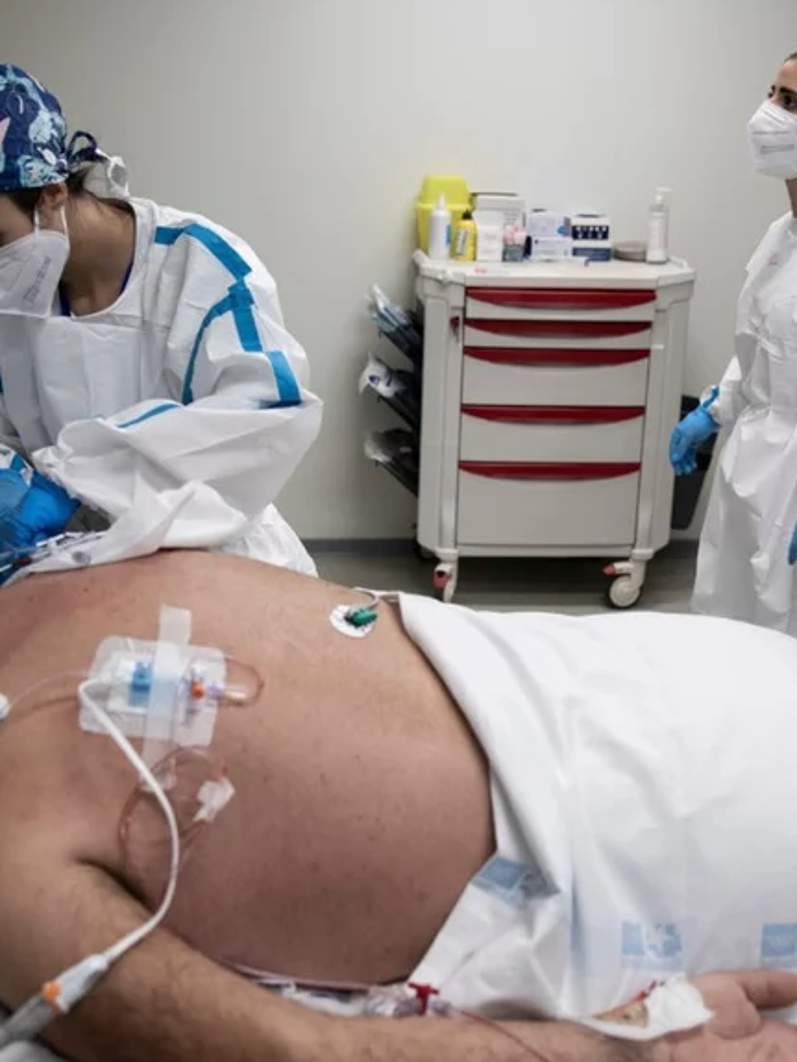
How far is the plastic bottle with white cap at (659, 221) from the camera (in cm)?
371.9
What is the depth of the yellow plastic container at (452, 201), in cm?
382.6
